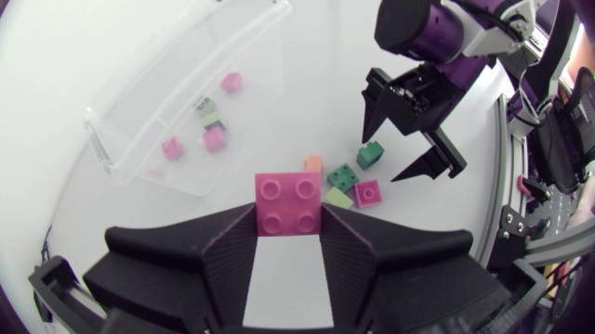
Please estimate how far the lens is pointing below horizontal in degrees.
Roughly 68°.

